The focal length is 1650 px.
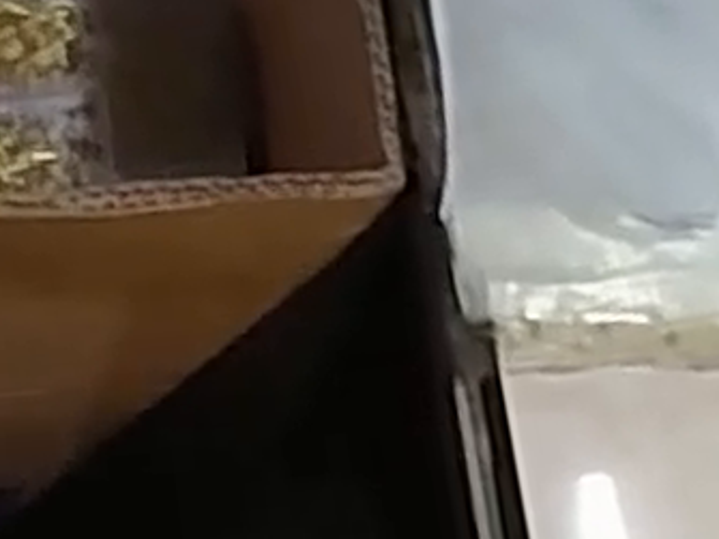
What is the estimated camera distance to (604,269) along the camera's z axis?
0.460 metres

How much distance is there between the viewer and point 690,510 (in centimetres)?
43.7

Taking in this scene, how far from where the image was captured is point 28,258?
0.469 meters

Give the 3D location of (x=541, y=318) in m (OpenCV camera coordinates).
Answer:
(0.047, 0.013, 0.451)

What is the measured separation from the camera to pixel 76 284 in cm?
49.0

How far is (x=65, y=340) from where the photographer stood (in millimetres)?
533

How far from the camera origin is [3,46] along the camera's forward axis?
687 millimetres

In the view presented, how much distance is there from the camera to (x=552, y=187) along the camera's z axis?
46.5 centimetres

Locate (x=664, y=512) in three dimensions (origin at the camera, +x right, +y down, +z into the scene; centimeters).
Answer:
(7.4, 6.0, 43.6)

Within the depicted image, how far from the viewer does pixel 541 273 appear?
456mm

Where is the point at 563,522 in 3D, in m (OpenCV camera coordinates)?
(0.050, 0.063, 0.432)

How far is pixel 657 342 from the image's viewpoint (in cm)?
45.5
